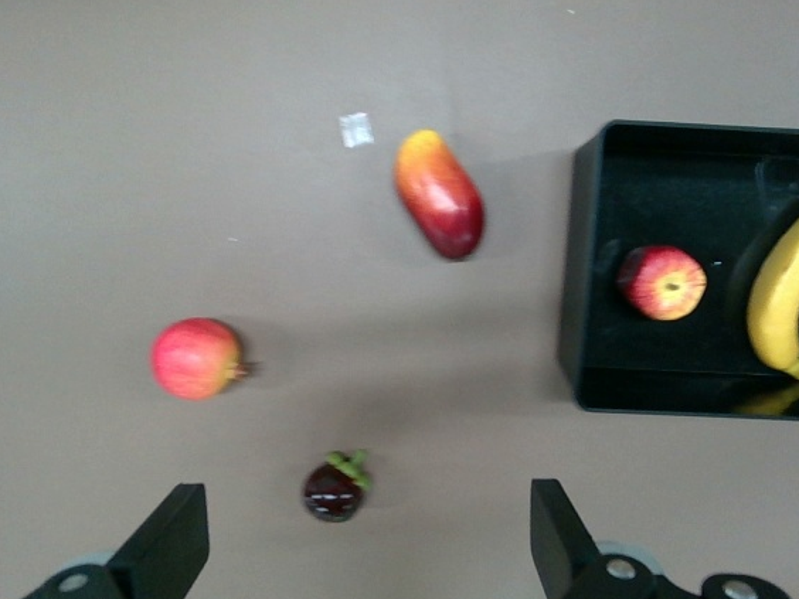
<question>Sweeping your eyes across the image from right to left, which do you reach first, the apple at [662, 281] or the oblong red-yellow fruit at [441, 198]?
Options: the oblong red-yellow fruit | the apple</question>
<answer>the apple</answer>
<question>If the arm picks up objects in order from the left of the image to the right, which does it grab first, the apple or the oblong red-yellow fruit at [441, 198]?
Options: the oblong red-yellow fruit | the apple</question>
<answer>the oblong red-yellow fruit</answer>
